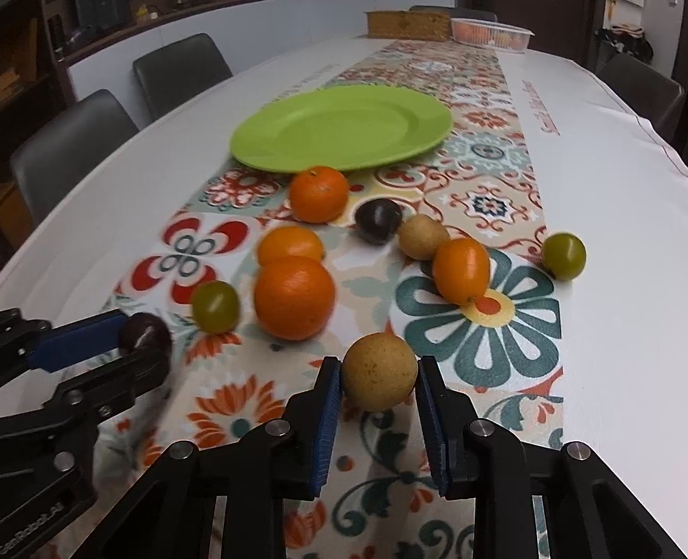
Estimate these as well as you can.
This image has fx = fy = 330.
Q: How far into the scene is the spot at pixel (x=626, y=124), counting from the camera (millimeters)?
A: 342 mm
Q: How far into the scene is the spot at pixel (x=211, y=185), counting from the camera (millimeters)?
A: 276 mm
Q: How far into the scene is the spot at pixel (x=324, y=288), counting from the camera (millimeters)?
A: 144 mm
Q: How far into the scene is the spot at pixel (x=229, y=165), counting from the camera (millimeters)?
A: 299 mm
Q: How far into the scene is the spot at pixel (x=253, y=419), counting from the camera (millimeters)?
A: 135 mm
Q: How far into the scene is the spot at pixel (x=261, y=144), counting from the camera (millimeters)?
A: 292 mm
